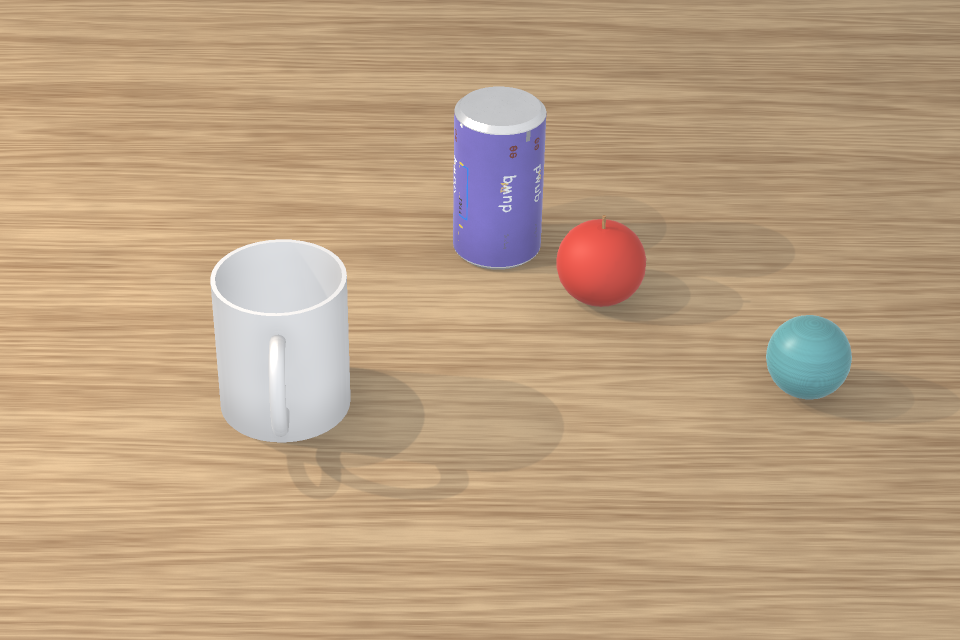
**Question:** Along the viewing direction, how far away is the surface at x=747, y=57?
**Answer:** Somewhere near 1.65 m.

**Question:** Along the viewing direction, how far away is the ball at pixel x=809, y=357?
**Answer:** Somewhere near 1.21 m.

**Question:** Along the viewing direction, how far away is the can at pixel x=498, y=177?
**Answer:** Somewhere near 1.32 m.

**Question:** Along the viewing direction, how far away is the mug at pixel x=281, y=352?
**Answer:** Somewhere near 1.14 m.

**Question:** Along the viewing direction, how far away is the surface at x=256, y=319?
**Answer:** Somewhere near 1.15 m.

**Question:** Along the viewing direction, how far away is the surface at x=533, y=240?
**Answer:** Somewhere near 1.37 m.

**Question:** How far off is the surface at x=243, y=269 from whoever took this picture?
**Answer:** Approximately 1.21 m.

